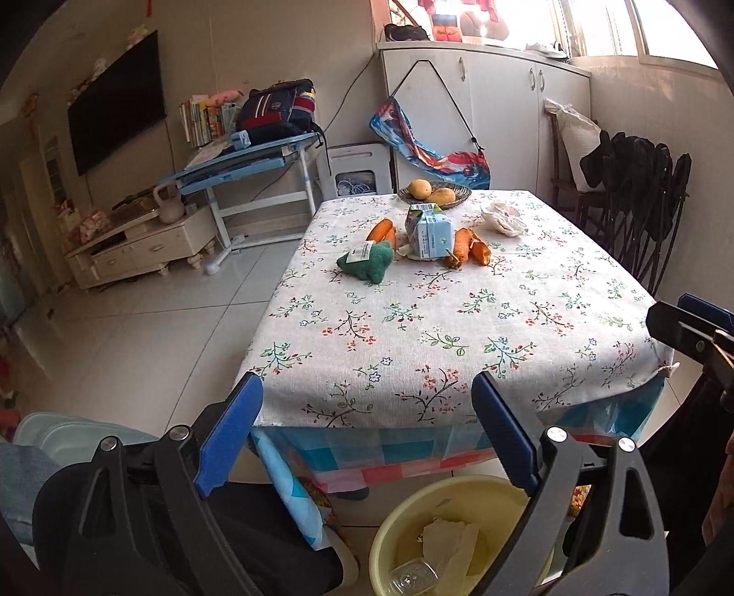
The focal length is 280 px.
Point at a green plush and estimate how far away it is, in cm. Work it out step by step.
Position in the image: (370, 270)
Opposite edges: (348, 274), (393, 257)
Apparent size = √((393 − 348)² + (274 − 257)²) = 48 px
Actual size ≈ 5.8 cm
Distance = focal length × actual size ÷ apparent size = 280 × 5.8 ÷ 48 = 33.8 cm
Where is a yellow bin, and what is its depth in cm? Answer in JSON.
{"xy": [487, 501], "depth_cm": 29.2}
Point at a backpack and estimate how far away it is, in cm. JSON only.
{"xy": [276, 113], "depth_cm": 92.8}
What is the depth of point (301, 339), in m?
0.263
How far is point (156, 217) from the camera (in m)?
1.289
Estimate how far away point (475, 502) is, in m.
0.311
